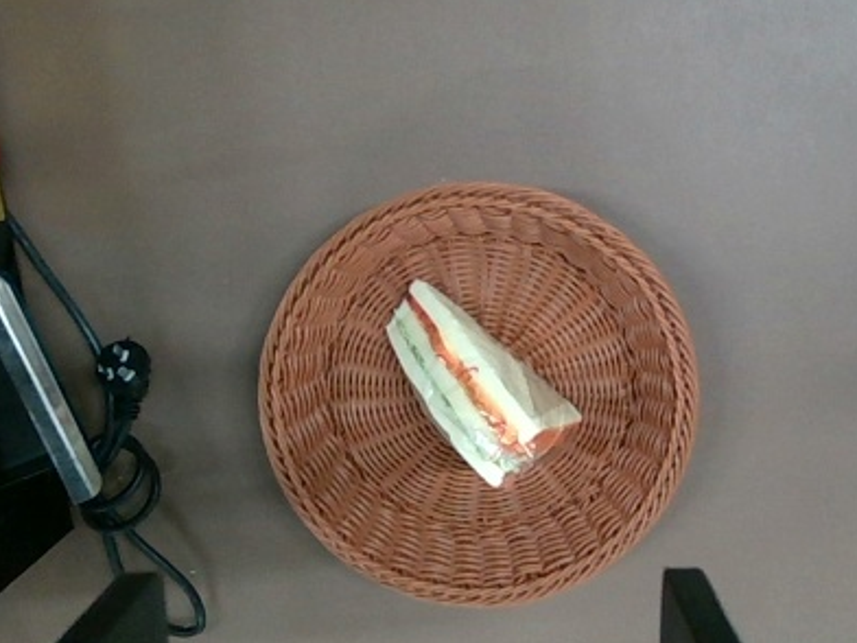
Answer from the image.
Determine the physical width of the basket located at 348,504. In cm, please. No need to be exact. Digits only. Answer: 29
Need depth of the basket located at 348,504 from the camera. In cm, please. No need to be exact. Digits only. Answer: 60
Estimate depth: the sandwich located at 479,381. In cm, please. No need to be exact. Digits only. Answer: 53
